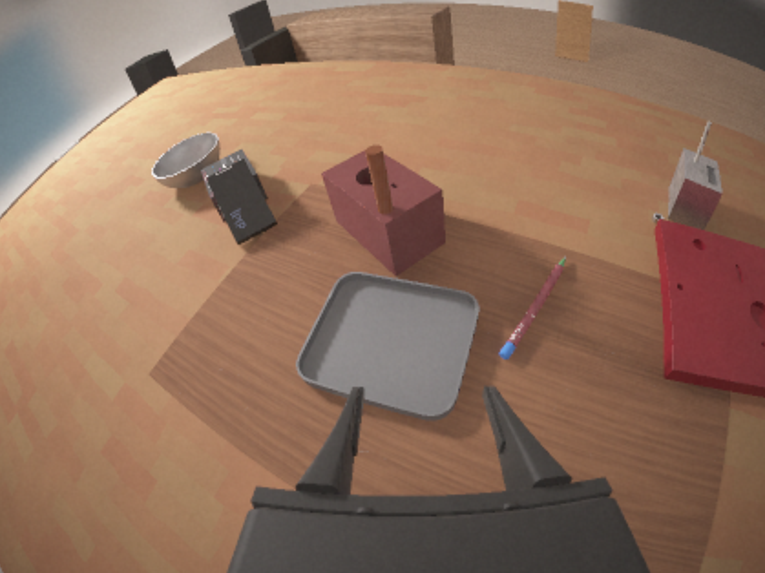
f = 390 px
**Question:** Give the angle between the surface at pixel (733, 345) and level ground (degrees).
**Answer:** about 0°

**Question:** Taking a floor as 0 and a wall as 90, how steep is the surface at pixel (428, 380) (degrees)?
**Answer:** about 0°

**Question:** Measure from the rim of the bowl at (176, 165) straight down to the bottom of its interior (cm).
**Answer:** about 5 centimeters

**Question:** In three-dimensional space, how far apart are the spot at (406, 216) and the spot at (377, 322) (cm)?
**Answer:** about 10 centimeters

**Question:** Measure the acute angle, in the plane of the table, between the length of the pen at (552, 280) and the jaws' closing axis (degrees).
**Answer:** about 51°

